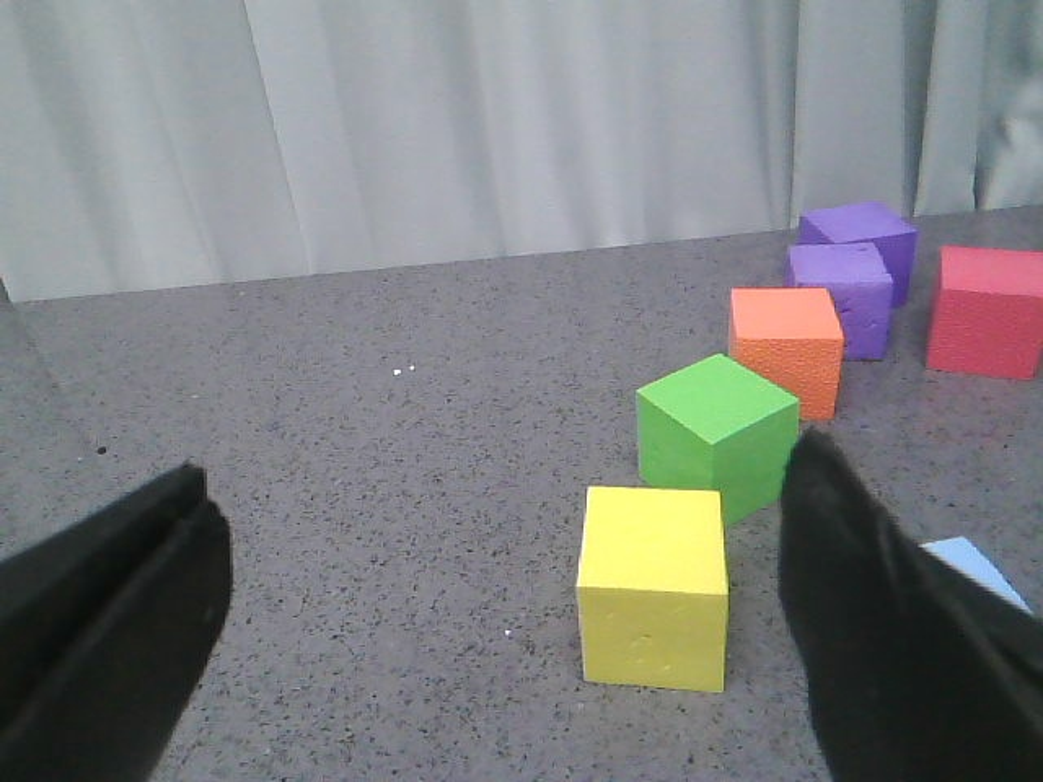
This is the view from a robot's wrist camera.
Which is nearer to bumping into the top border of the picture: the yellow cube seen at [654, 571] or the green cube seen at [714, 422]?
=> The green cube.
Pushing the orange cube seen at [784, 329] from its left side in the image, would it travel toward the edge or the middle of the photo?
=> The edge.
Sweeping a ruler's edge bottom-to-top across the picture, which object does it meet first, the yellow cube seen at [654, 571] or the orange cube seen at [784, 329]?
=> The yellow cube.
